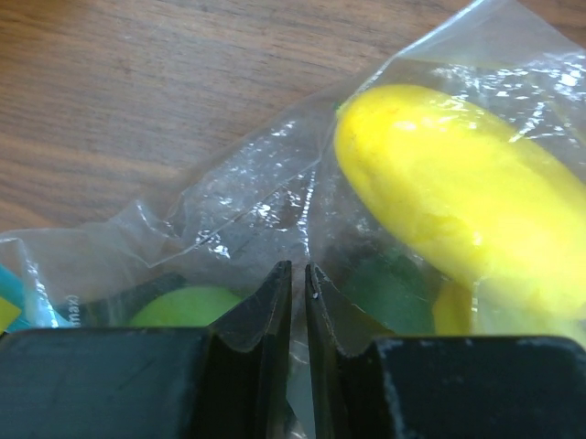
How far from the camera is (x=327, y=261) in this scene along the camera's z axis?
0.198m

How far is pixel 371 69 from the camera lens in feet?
0.534

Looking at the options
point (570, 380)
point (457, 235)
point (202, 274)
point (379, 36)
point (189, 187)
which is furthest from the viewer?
point (202, 274)

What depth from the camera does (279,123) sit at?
0.570 feet

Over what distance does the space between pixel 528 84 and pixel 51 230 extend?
0.258m

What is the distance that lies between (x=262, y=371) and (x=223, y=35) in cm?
15.3

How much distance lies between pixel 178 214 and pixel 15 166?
91 millimetres

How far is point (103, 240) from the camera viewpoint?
0.205m

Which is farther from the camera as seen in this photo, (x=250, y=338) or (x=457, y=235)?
(x=457, y=235)

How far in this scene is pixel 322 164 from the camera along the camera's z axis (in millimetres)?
189

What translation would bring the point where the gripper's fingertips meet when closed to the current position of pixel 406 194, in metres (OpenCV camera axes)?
(0.043, -0.030, -0.009)

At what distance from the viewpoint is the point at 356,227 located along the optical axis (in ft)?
0.625

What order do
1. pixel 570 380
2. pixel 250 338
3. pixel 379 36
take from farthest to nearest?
pixel 379 36
pixel 250 338
pixel 570 380

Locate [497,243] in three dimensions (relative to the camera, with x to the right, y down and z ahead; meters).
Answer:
(0.072, 0.007, 0.130)

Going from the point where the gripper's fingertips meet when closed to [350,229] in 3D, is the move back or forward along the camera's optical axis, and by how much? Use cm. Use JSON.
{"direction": "forward", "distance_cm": 4.3}

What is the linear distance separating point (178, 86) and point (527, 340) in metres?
0.178

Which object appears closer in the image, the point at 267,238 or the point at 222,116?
the point at 222,116

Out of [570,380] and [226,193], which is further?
[226,193]

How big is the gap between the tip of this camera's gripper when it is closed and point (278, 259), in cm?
5.3

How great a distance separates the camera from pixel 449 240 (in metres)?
0.136

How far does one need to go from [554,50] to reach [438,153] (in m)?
0.075

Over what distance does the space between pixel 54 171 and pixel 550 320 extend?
24.0 centimetres

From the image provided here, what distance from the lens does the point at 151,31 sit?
0.166 metres

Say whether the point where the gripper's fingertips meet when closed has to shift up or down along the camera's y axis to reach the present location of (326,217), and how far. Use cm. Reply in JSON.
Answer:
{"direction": "up", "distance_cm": 2.2}

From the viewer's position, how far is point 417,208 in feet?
0.460

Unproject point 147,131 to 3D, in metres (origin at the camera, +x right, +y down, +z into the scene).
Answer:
(-0.077, -0.047, 0.180)

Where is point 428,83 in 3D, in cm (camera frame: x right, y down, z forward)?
(6.3, -7.0, 17.6)
